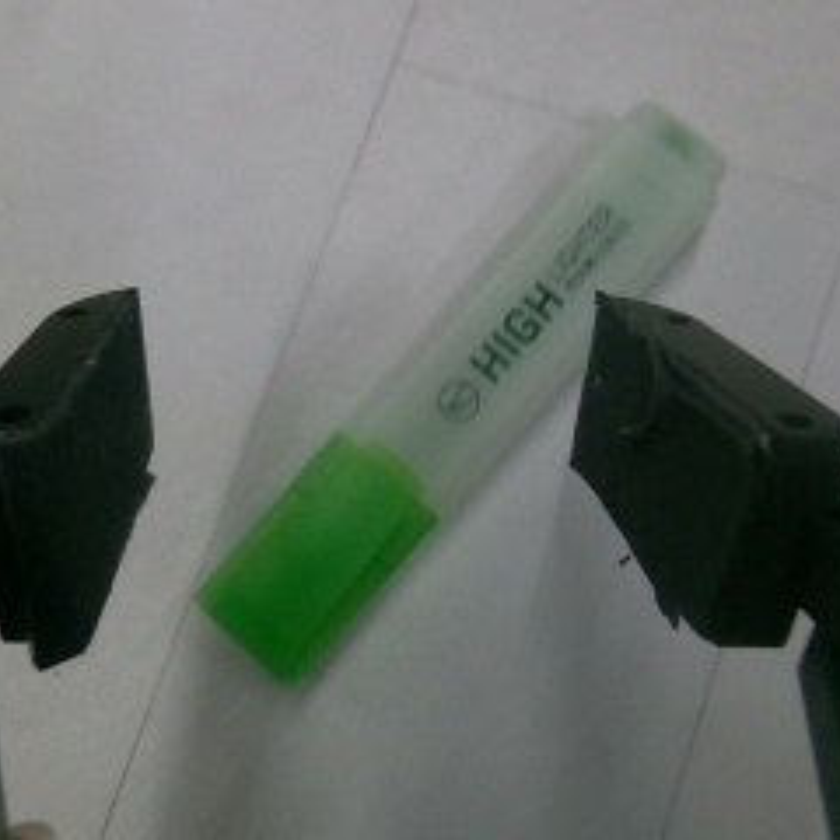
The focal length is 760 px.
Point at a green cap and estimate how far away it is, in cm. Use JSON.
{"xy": [348, 519], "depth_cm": 13.1}
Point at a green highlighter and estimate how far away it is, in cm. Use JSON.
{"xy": [610, 222], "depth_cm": 13.0}
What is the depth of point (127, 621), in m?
0.14
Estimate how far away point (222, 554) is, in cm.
14.4
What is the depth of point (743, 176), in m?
0.14
